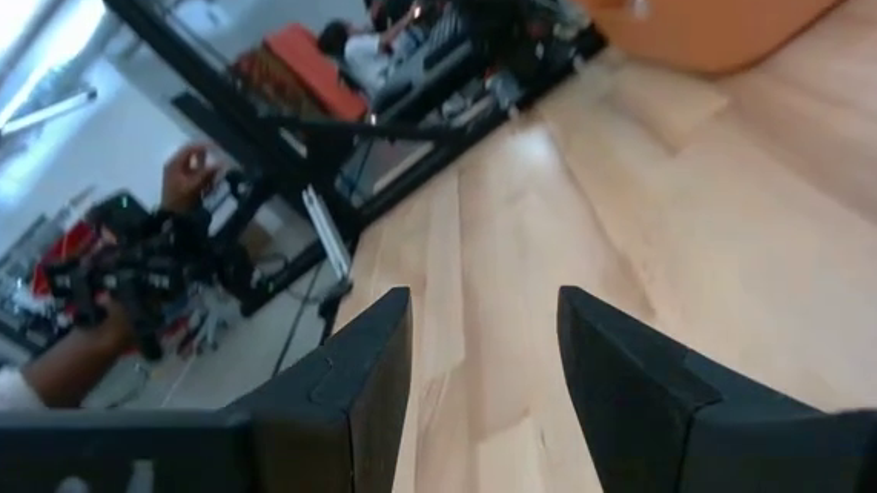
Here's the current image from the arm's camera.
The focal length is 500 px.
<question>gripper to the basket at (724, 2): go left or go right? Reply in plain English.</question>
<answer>I'd say right.</answer>
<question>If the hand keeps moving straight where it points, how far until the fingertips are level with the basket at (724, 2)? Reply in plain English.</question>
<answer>It's 0.309 m.</answer>
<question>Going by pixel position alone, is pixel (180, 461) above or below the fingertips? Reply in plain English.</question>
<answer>Pixel (180, 461) appears below the fingertips in the picture.</answer>
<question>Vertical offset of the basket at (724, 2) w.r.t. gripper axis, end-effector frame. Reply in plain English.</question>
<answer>Around 0.078 m up, I think.</answer>
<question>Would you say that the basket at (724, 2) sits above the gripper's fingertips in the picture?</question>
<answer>Yes.</answer>
